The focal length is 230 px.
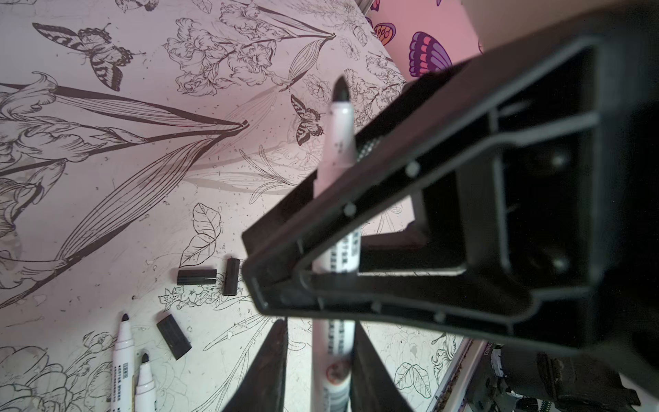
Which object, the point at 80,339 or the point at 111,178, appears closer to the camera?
the point at 80,339

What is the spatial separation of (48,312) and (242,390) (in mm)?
226

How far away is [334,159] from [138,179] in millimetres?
258

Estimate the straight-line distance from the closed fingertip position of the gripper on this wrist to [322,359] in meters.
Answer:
0.018

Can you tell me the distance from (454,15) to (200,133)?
1.939 feet

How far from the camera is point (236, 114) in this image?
32.2 cm

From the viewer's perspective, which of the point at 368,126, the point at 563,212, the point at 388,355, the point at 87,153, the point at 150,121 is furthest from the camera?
the point at 388,355

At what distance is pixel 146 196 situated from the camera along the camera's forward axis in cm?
23.8

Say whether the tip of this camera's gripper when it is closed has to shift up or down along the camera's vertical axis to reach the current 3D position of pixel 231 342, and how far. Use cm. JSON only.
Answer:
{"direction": "down", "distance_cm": 7.9}

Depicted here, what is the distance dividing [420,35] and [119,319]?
748 millimetres

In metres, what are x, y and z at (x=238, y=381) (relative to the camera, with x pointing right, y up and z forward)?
(-0.074, -0.160, 0.219)

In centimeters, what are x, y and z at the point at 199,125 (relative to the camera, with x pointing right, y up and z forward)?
(-14.6, 8.9, 29.1)

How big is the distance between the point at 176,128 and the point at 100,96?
0.251 feet

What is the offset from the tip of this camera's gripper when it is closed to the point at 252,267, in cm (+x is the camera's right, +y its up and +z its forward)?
(-1.5, 3.5, -3.6)

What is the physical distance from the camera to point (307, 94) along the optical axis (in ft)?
1.320

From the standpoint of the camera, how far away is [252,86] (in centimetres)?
35.2

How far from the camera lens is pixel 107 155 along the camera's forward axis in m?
0.234

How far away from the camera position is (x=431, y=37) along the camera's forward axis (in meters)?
0.563

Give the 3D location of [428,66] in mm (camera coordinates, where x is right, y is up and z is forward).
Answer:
(285, 319, 587)

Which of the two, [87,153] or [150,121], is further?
[150,121]

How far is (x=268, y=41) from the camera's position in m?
0.405

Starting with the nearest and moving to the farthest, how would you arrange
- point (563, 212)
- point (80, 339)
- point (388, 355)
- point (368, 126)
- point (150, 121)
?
1. point (563, 212)
2. point (368, 126)
3. point (80, 339)
4. point (150, 121)
5. point (388, 355)

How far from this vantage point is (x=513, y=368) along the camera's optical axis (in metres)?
0.337

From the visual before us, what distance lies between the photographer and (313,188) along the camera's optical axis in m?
0.069

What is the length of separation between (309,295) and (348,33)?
24.51 inches

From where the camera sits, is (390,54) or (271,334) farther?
(390,54)

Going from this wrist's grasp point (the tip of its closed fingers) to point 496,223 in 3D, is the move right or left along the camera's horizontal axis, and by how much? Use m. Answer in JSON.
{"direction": "right", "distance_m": 0.041}
